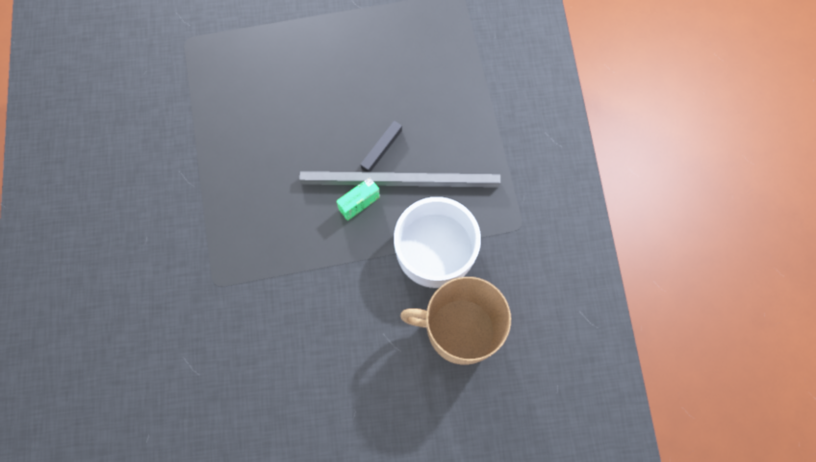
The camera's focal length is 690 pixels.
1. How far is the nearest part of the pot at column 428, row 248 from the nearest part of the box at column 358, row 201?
About 5.2cm
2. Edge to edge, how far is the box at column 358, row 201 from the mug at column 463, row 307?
About 15.9cm
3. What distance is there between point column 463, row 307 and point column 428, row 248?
About 9.2cm
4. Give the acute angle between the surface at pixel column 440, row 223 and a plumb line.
About 90°
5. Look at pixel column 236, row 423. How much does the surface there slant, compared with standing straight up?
About 90°
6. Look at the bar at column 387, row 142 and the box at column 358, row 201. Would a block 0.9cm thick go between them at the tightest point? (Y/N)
Y
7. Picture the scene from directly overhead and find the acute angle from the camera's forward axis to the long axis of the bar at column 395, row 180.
About 90°
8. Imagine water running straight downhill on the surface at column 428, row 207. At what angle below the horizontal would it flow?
About 88°
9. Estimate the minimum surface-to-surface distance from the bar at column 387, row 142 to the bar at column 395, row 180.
About 0.4cm
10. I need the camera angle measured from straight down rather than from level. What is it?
About 17°
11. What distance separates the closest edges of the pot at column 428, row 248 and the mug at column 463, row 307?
About 1.4cm
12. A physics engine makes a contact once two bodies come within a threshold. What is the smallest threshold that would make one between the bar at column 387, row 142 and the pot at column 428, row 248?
About 8.9cm
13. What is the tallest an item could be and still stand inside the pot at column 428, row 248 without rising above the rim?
About 4.9cm
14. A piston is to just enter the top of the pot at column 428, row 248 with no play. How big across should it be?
About 10.1cm
